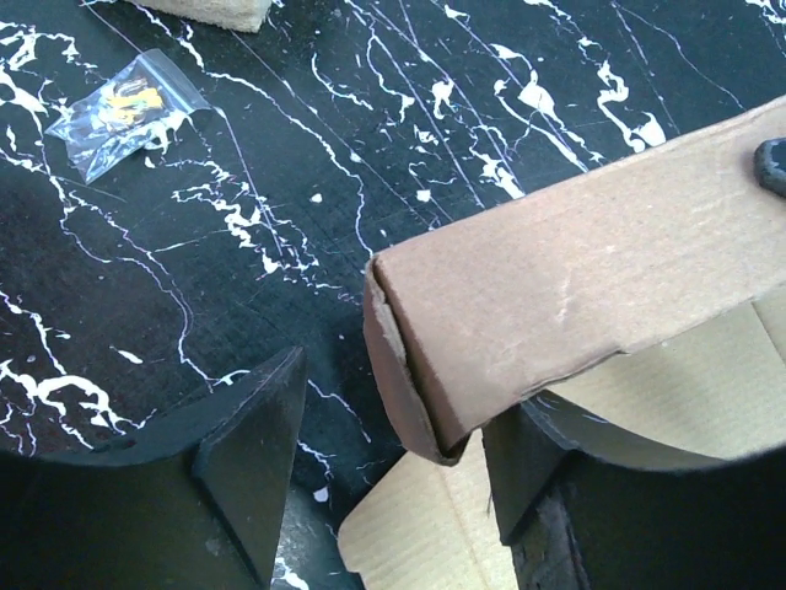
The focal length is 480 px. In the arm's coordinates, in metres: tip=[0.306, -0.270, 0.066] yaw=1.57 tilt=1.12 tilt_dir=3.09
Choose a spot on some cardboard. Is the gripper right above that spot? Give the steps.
Cardboard: pixel (511, 300)
Going straight down, the gripper lands at: (388, 361)
Error right in the picture ≈ 0.025 m
Error up in the picture ≈ 0.011 m
Picture right, in the arm's axes = (cos(yaw), sin(yaw)) = (cos(1.57), sin(1.57)) = (0.001, 1.000)
Picture up, in the arm's axes = (-sin(yaw), cos(yaw)) = (-1.000, 0.001)
Move = error right × picture right + error up × picture up = 0.025 × (0.001, 1.000) + 0.011 × (-1.000, 0.001) = (-0.011, 0.025) m
New position = tip + move = (0.306, -0.270) + (-0.011, 0.025) = (0.295, -0.245) m
Length of the move = √((-0.011)² + 0.025²) = 0.027 m
Lined up (within 0.02 m)? 0.027 ≥ 0.02, so no
